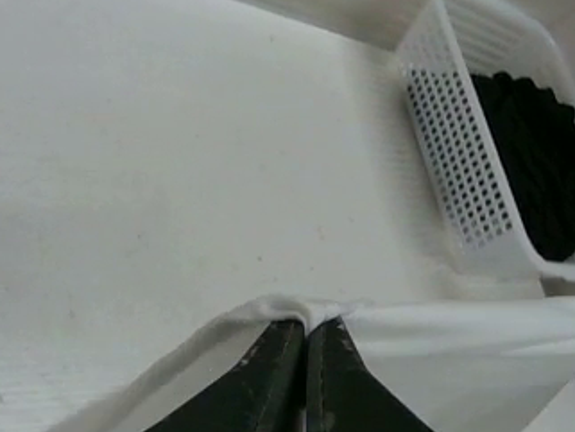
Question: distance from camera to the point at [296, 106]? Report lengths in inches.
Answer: 26.2

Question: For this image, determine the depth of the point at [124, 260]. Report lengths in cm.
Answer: 48.2

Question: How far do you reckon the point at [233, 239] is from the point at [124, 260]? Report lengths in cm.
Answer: 9.7

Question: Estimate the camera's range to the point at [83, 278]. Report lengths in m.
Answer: 0.458

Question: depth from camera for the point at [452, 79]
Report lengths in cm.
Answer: 69.5

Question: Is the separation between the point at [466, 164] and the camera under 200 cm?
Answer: yes

